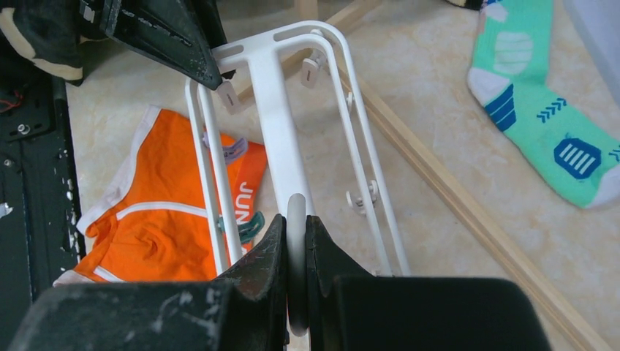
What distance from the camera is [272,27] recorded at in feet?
1.476

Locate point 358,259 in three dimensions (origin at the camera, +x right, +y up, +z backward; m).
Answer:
(0.058, -0.097, -0.378)

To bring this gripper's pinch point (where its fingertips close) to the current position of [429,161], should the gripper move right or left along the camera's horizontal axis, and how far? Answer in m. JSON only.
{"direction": "right", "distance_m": 0.137}

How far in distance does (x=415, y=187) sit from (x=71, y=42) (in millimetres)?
453

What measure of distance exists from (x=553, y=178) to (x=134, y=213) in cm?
51.2

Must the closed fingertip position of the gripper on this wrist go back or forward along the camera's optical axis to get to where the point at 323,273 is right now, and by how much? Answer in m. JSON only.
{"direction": "back", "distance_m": 0.069}

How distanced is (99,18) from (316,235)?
0.227 metres

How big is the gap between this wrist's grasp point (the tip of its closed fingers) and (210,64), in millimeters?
159

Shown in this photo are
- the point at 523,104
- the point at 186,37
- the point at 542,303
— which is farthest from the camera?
the point at 523,104

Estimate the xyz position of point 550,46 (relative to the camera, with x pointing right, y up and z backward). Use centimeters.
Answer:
(31.9, 17.5, -41.6)

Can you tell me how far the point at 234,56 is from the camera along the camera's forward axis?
0.830 ft

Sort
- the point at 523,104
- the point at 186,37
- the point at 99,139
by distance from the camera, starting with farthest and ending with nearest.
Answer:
the point at 99,139, the point at 523,104, the point at 186,37

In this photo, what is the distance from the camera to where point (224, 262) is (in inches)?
8.87

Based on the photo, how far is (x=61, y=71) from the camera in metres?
0.422

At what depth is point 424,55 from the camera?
425mm

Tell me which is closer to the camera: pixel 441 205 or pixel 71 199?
pixel 441 205

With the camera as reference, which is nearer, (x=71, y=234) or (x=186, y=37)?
(x=186, y=37)

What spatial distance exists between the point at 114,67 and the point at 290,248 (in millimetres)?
487

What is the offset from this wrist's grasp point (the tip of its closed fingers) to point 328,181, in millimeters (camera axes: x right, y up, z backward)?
(27, 15, -250)

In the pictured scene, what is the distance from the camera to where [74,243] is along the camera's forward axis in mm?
404

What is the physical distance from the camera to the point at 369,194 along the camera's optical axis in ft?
0.722

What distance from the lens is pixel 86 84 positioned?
45.3cm

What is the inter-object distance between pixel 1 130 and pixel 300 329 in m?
0.546

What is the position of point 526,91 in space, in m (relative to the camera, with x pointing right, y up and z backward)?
(0.275, 0.110, -0.397)

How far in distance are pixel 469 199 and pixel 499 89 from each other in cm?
15.8

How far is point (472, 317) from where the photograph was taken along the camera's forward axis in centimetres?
3.2

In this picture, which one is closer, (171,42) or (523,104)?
(171,42)
